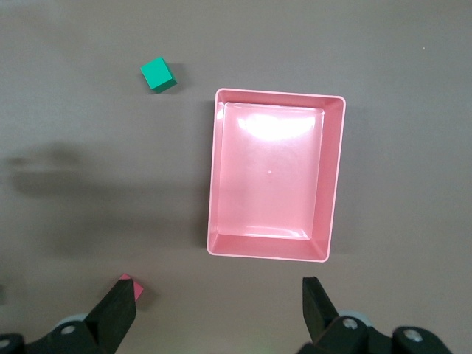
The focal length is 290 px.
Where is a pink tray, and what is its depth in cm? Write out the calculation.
Position in the image: (277, 139)
Opposite edges: (269, 257), (281, 93)
Size in pixels = sqrt((281 - 269)^2 + (257 - 93)^2) = 164 px
True size ≈ 32.4 cm
Distance = focal length * true size / size in pixels = 290 * 32.4 / 164 = 57.3 cm
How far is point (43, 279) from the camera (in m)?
0.682
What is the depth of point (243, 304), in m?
0.680
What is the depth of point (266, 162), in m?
0.636
